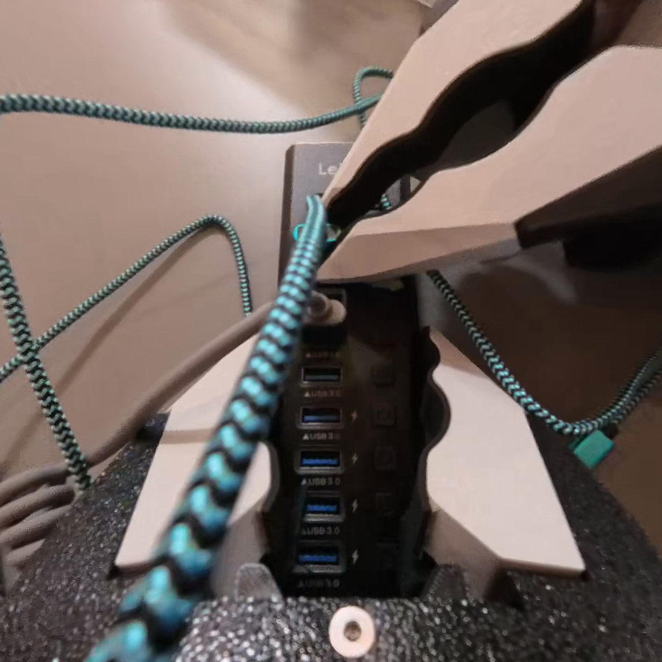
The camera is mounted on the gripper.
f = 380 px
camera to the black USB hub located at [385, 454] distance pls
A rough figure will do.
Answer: 4 inches
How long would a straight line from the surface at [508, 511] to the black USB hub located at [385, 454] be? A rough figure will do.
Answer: 2 inches
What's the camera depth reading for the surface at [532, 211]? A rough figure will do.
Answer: 3 inches
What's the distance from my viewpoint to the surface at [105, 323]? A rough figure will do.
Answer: 6 inches
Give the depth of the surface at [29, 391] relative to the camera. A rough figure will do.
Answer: 6 inches
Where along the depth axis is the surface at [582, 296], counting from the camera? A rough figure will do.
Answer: 6 inches
